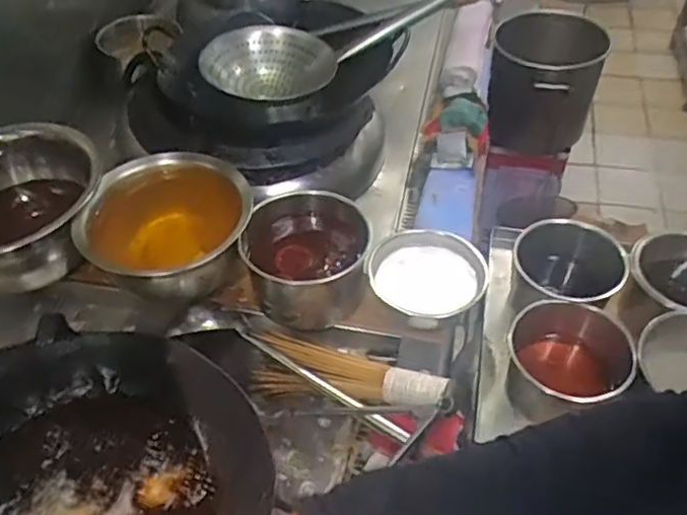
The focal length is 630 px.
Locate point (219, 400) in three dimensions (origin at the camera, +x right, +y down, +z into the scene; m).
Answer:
(-0.150, 0.173, 0.752)

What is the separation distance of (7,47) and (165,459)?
151.1 cm

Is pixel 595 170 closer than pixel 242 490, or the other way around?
pixel 242 490

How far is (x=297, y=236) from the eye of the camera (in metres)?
0.98

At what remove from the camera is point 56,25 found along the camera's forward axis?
1.68 metres

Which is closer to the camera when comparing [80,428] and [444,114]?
[80,428]

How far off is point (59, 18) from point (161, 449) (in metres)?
1.38

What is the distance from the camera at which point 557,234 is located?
0.95 meters

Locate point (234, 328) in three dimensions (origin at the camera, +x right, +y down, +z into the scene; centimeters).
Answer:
(-15.7, 10.3, 90.2)

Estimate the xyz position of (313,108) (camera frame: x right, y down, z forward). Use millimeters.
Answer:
(-58, -278, 1176)

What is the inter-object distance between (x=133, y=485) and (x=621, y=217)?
68.94 inches

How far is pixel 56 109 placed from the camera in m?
1.93

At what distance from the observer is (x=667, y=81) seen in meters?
2.37

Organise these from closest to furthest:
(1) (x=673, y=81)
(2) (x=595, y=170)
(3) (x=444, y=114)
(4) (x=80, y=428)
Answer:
(4) (x=80, y=428) → (3) (x=444, y=114) → (2) (x=595, y=170) → (1) (x=673, y=81)

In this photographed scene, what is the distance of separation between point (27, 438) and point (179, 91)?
698 mm

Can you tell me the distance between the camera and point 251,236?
0.98 m

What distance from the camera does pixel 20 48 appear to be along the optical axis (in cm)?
175.6

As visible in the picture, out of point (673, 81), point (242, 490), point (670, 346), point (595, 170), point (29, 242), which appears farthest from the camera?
point (673, 81)

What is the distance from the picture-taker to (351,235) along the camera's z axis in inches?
38.71

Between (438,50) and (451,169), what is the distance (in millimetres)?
288

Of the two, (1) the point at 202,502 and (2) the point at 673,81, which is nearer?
(1) the point at 202,502

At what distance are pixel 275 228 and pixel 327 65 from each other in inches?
17.02

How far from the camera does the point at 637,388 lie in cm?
79.0
